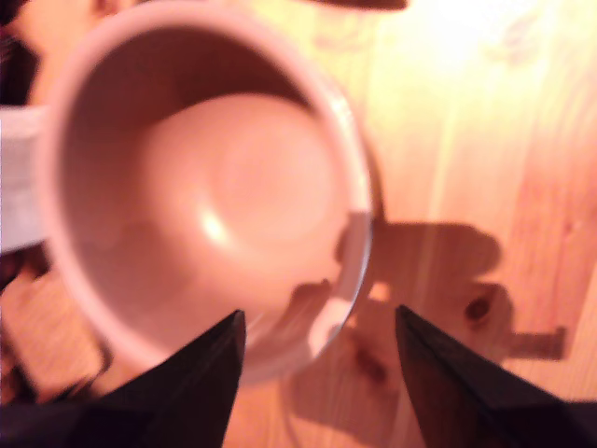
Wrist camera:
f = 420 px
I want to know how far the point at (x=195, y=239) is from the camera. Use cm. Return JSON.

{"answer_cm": 24.3}

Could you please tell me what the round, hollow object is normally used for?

It looks like an open container, which is normally used for holding things such as food or liquid.

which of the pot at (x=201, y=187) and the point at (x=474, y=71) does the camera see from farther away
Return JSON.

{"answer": "pot at (x=201, y=187)"}

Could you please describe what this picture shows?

A blurry close-up shows a round, pinkish, open container on a wooden surface, with two dark gripper fingers at the bottom edge.

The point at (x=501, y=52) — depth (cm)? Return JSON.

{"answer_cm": 18.7}

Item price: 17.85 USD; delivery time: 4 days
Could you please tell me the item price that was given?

The item price given is 17.85 USD.

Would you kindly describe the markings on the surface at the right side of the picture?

Wood grain with dark knots.

